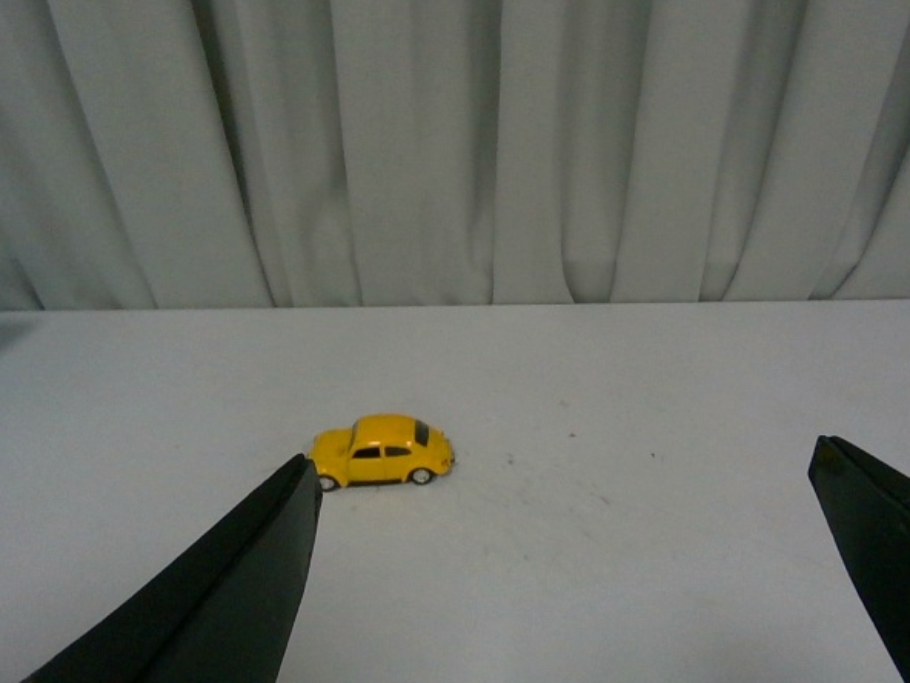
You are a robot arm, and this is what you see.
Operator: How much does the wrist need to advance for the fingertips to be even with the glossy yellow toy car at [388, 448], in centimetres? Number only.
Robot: 22.5
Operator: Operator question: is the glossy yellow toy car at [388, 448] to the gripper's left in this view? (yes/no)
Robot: yes
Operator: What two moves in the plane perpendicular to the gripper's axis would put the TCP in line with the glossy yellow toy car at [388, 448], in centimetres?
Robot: left 7.4 / down 20.0
